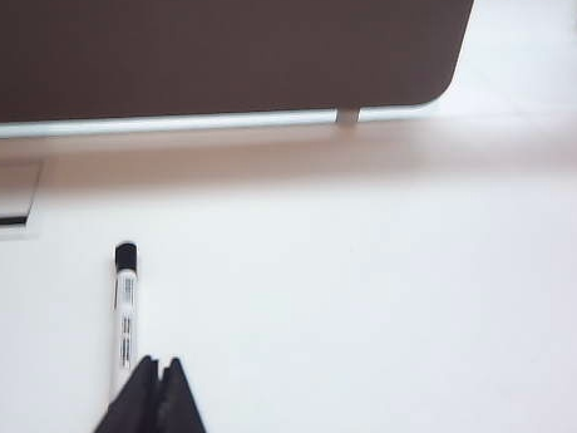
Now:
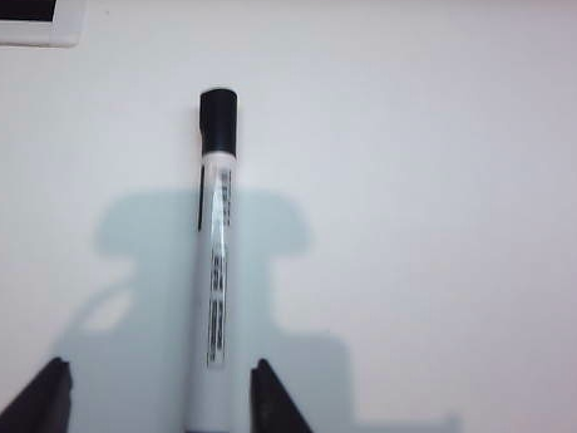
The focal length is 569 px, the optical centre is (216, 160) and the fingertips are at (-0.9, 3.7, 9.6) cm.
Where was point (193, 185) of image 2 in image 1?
[110, 291]
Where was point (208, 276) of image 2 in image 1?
[120, 328]
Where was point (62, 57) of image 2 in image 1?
[30, 241]
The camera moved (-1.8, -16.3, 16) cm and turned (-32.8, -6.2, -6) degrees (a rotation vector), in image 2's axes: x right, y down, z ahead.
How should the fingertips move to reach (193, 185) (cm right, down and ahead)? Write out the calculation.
Same point in image 1: (110, 291)
Lens distortion: small
With the camera's turn undone = (110, 291) rotated by (32.8, 6.2, 6) degrees = (176, -54)
Disparity in y = -54 - 185 = -239 px
Pixels from centre = -54 - 160 = -214 px
Depth = (focal length · move down - pixels from centre · move ahead) / disparity = (569 · (-16.3) - (-214) · 16) / (-239) = (-9274.7 - (-3424)) / (-239) = -5850.7 / (-239) = 24.5 cm
Right of the camera = (x - centre x) · depth / focal length = (193 - 216) · 24.5 / 569 = -1.0 cm
Down from the camera = (y - centre y) · depth / focal length = (185 - 160) · 24.5 / 569 = 1.1 cm
From the fingertips = (right, down, depth) - fingertips = (-1.0, 1.1, 24.5) - (-0.9, 3.7, 9.6) = (-0.1, -2.6, 14.9) cm
Is that point where the fingertips would close? no
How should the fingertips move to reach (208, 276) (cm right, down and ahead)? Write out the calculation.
Same point in image 1: (120, 328)
Lens distortion: small
With the camera's turn undone = (120, 328) rotated by (32.8, 6.2, 6) degrees = (184, -14)
Disparity in y = -14 - 276 = -290 px
Pixels from centre = -14 - 160 = -174 px
Depth = (focal length · move down - pixels from centre · move ahead) / disparity = (569 · (-16.3) - (-174) · 16) / (-290) = (-9274.7 - (-2784)) / (-290) = -6490.7 / (-290) = 22.4 cm
Right of the camera = (x - centre x) · depth / focal length = (208 - 216) · 22.4 / 569 = -0.3 cm
Down from the camera = (y - centre y) · depth / focal length = (276 - 160) · 22.4 / 569 = 4.6 cm
From the fingertips = (right, down, depth) - fingertips = (-0.3, 4.6, 22.4) - (-0.9, 3.7, 9.6) = (0.6, 0.9, 12.8) cm
Is that point where the fingertips would close? no
